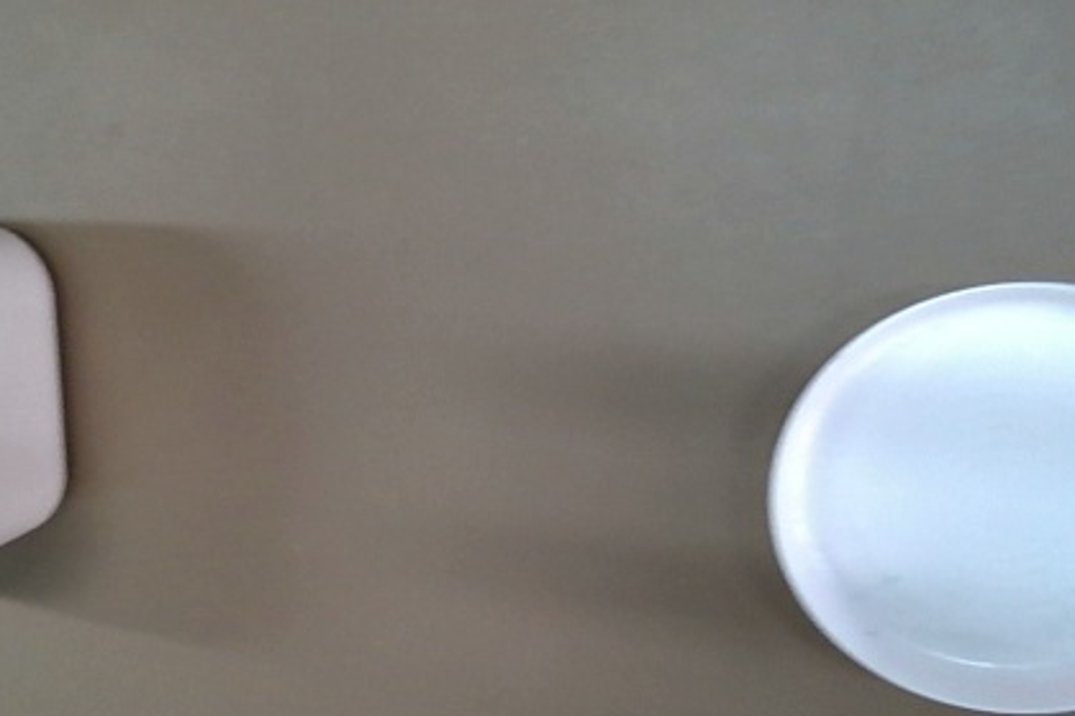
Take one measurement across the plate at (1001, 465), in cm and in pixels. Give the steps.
Real span ~ 18.3 cm
Edges: (996, 286), (996, 712)
Span in pixels = 712 - 286 = 426 px
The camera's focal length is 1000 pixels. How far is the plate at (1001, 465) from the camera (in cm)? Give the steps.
Distance = focal length * real span / span in pixels = 1000 * 18.3 / 426 = 43.0 cm
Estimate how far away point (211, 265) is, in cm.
56.6
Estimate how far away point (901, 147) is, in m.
0.414
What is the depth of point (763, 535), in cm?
47.0
